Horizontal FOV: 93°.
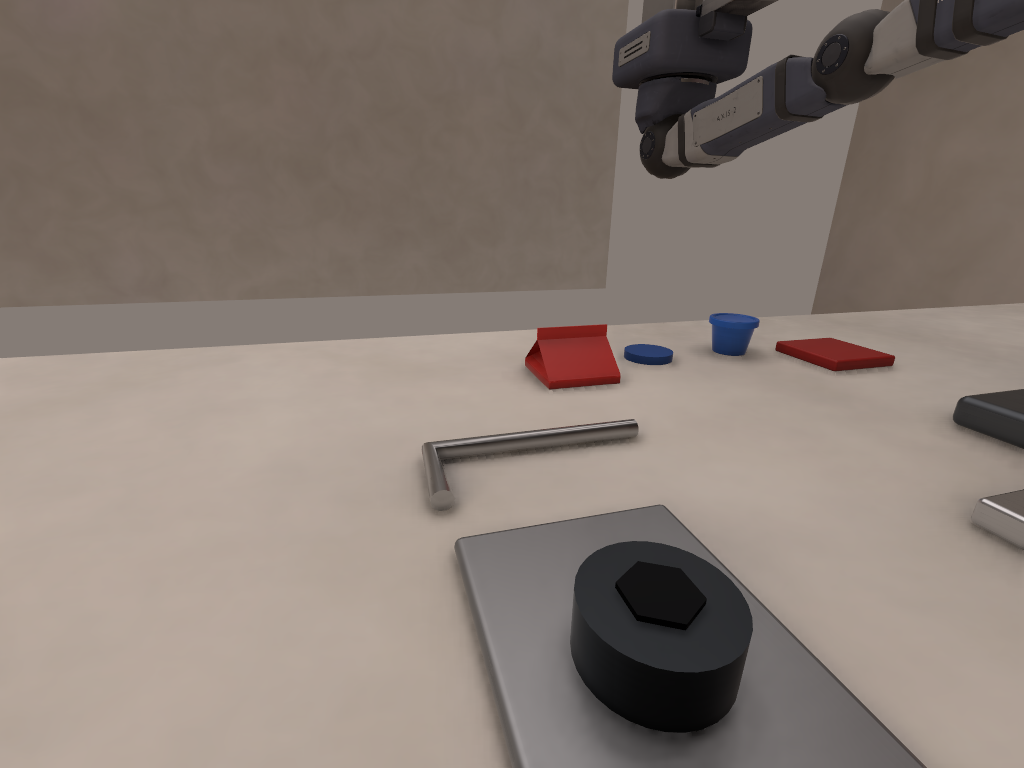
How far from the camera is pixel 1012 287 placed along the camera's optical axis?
2202 mm

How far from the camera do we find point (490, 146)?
5.286m

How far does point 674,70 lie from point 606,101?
5.456 m

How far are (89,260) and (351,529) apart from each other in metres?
6.002

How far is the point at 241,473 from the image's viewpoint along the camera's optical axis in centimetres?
36.1

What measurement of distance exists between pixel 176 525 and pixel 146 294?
5.806 metres

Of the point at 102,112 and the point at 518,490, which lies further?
the point at 102,112

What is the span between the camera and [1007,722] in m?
0.193

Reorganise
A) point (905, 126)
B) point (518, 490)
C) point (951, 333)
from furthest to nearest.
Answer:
point (905, 126), point (951, 333), point (518, 490)

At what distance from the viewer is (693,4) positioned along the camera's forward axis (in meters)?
0.765

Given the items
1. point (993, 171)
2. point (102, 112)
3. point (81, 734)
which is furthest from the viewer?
point (102, 112)

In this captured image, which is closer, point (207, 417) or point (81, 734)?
point (81, 734)

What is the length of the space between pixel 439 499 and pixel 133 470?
241 mm

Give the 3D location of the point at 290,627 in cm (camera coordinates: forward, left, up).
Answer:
(23.1, 10.5, -11.6)

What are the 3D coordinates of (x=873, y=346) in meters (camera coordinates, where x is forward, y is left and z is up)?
(0.733, -0.547, 0.057)

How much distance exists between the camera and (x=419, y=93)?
4.934m

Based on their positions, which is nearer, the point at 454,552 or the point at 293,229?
the point at 454,552

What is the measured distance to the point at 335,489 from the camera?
34.3 centimetres

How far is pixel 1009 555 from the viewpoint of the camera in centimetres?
28.7

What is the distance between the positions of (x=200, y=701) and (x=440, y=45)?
5.859 meters

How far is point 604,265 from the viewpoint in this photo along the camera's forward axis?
612.1cm

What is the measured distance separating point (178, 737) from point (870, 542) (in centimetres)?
36.5

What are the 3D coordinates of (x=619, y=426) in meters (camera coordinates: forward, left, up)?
(0.418, -0.093, -0.037)
